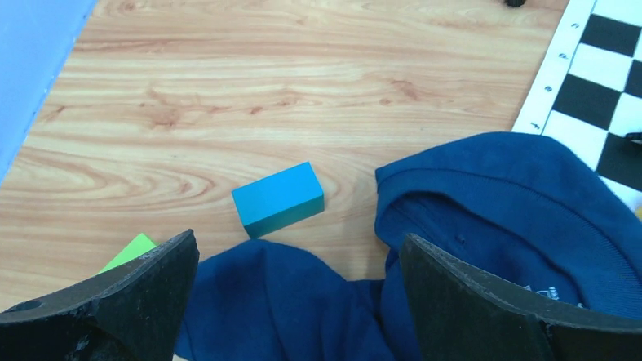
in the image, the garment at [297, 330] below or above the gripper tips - below
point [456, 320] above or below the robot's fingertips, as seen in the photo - below
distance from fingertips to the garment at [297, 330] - 5.4cm
